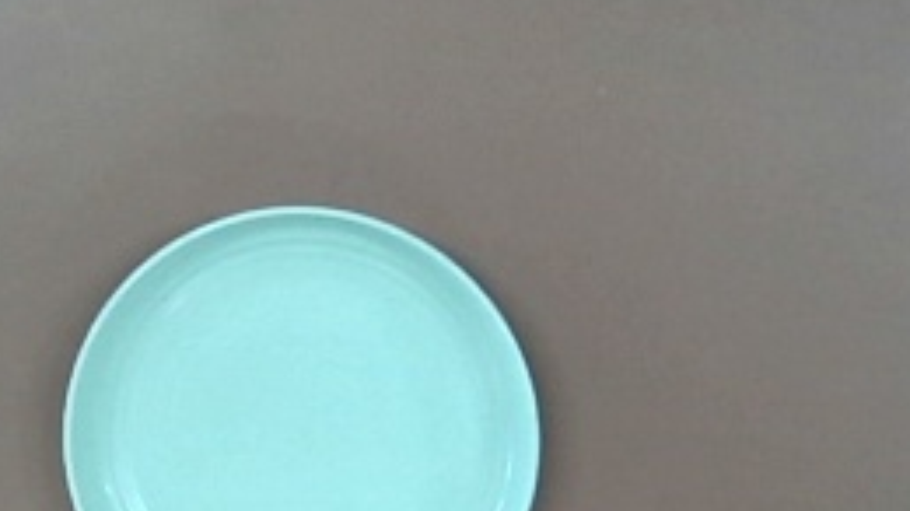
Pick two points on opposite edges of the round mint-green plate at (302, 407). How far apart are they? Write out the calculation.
Actual size ≈ 19.8 cm
Edges: (64, 441), (537, 441)
Apparent size = 537 - 64 = 473 px
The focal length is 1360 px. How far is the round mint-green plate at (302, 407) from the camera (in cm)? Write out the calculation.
Distance from the camera = focal length · actual size / apparent size = 1360 · 19.8 / 473 = 56.9 cm
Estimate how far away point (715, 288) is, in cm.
57.2
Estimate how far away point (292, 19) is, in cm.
55.7
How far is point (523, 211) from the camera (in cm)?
56.8
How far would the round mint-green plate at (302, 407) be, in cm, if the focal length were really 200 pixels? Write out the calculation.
Distance from the camera = focal length · actual size / apparent size = 200 · 19.8 / 473 = 8.4 cm
